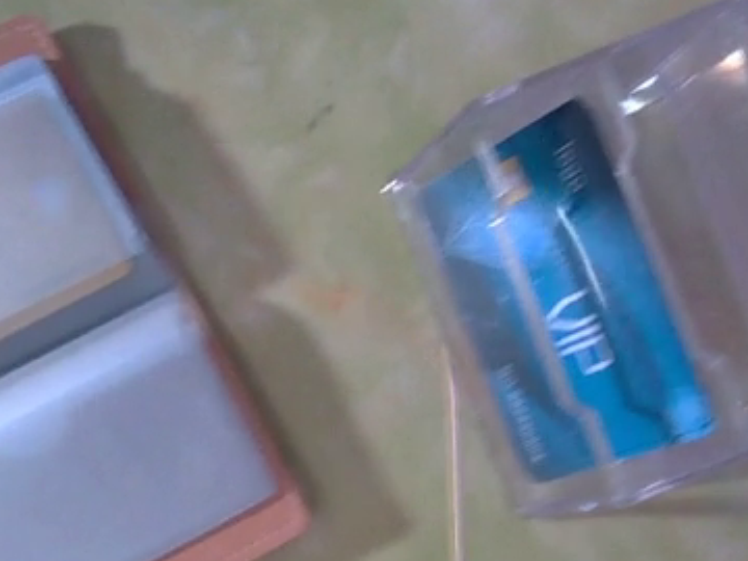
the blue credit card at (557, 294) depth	0.202 m
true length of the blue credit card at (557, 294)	0.084 m
